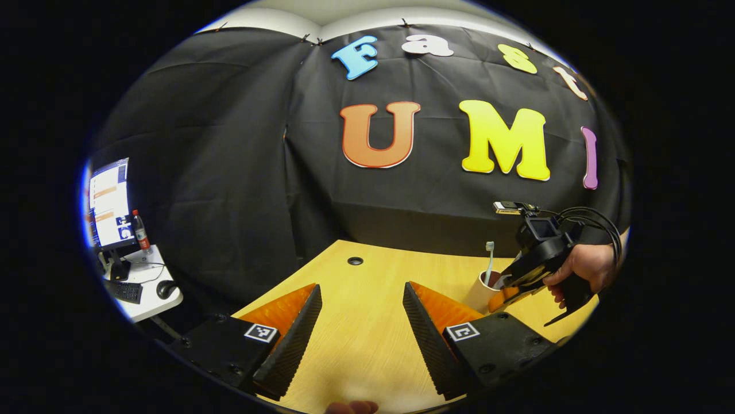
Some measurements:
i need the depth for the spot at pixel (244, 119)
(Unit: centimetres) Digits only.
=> 43.8
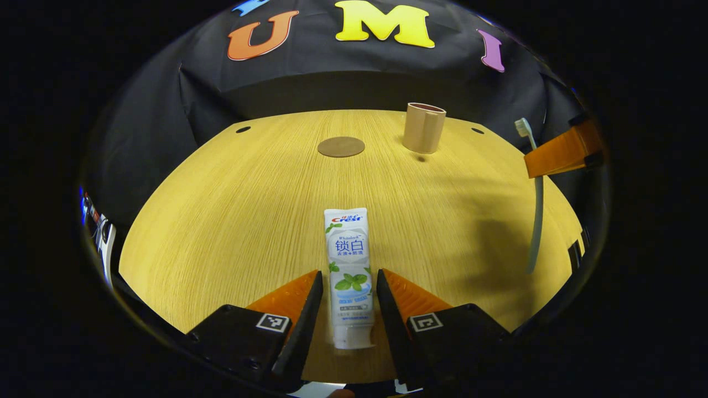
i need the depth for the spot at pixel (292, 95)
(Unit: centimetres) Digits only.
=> 43.9
